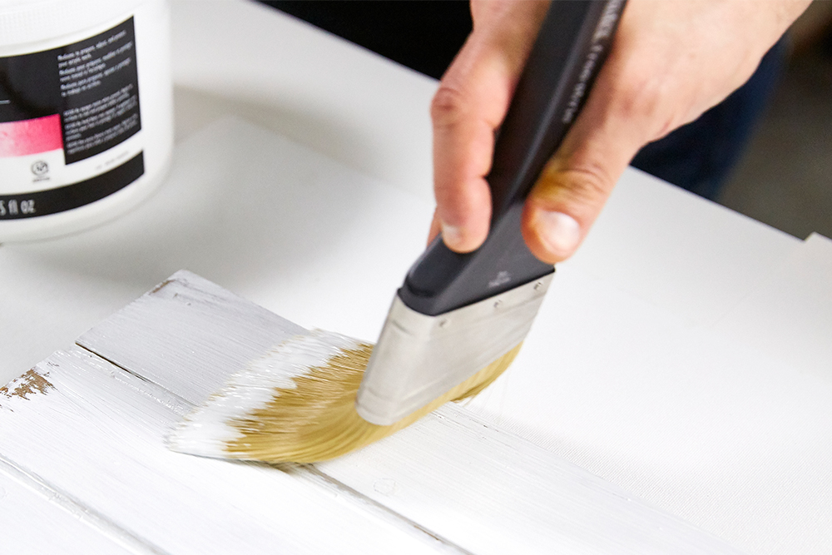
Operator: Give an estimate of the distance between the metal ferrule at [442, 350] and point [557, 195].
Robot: Just about 6.3 cm.
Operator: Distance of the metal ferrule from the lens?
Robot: 40.6 cm.
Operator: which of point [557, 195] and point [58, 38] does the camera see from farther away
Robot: Point [58, 38].
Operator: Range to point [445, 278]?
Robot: Roughly 39.0 cm from the viewpoint.
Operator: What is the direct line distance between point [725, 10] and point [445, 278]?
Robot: Best guess: 17.0 cm.
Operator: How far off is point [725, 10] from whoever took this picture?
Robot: Around 47.3 cm.
